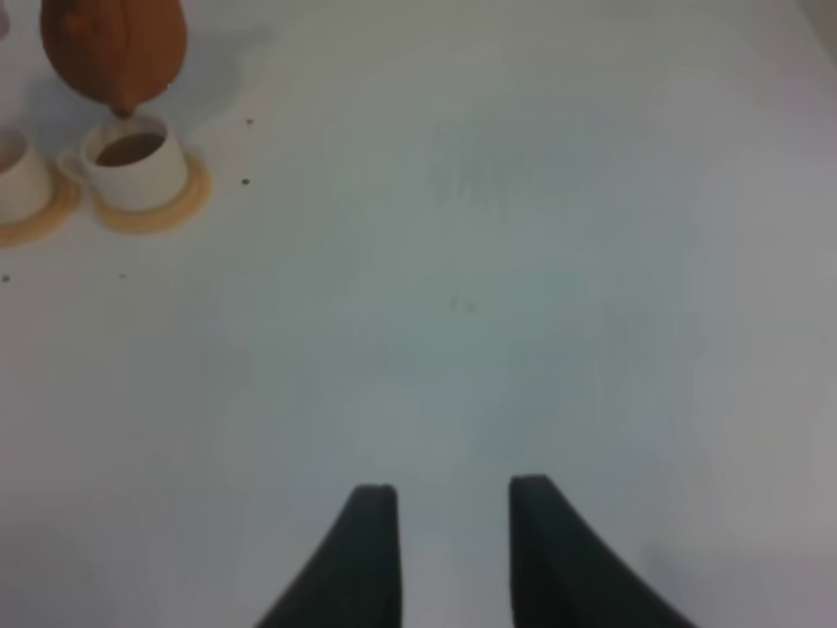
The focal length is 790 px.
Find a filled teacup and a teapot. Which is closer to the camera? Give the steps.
Filled teacup: at (132, 160), depth ≈ 46.7 cm
Teapot: at (111, 45), depth ≈ 41.2 cm
Depths: 41.2 < 46.7
Closer: teapot
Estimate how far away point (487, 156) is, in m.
0.49
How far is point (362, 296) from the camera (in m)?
0.42
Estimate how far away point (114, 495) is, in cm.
36.1
